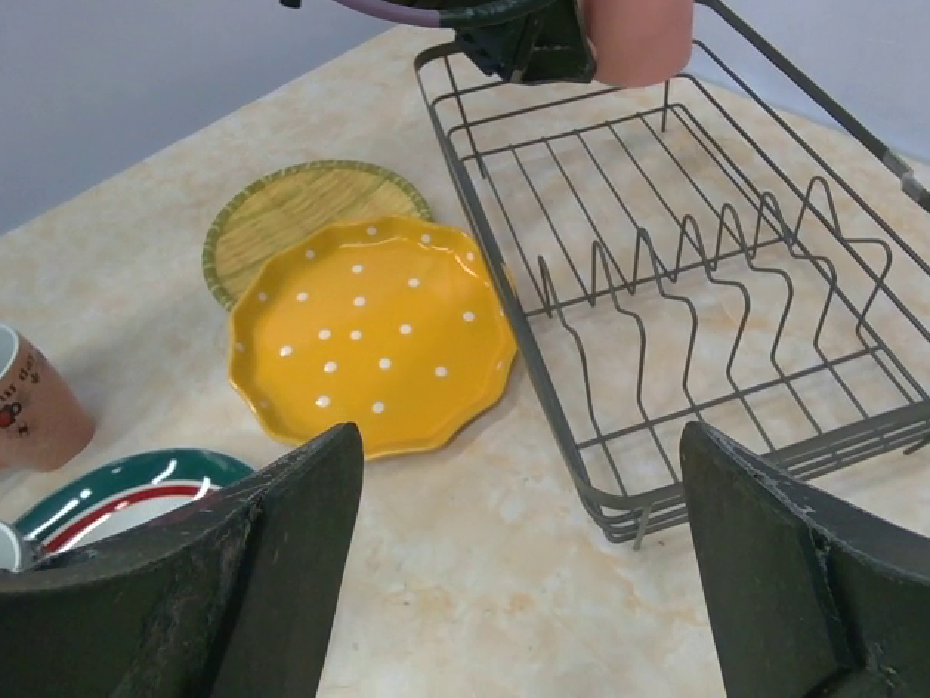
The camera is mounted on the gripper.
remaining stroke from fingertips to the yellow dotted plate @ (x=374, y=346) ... 20.2 centimeters
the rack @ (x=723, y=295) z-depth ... 47.0 centimeters
